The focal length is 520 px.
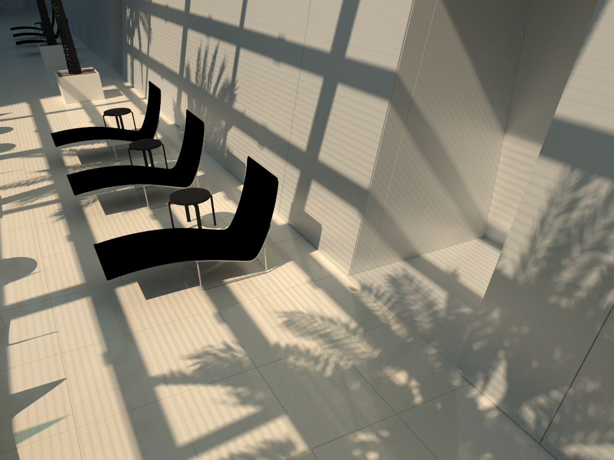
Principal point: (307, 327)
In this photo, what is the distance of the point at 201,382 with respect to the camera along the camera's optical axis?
4.83 metres

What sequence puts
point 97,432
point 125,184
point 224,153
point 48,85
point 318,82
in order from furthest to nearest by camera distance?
point 48,85, point 224,153, point 125,184, point 318,82, point 97,432

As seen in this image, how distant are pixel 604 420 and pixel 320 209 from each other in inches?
165

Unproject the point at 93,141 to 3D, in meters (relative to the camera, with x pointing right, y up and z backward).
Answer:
(-4.50, 3.93, -11.03)

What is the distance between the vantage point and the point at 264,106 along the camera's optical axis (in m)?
7.83

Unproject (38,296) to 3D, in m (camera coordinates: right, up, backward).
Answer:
(-3.13, 0.35, -6.10)

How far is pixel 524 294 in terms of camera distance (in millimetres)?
4124

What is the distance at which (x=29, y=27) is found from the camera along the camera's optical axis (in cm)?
2398

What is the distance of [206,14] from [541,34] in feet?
21.2

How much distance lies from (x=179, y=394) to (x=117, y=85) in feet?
46.0

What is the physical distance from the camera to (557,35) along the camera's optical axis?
529 centimetres

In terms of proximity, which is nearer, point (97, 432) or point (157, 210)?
point (97, 432)

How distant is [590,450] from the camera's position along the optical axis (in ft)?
12.3

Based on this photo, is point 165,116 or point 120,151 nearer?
point 120,151

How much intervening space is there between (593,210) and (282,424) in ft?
9.25

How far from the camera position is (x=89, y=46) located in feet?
70.3

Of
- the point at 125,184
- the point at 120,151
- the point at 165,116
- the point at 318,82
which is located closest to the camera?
the point at 318,82

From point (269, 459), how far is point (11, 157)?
934 centimetres

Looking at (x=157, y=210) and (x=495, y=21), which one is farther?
(x=157, y=210)

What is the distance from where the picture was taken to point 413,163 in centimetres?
586

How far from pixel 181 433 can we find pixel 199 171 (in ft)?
20.8

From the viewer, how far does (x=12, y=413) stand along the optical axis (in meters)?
4.56

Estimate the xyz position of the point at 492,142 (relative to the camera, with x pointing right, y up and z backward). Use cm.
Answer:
(221, 221, -623)
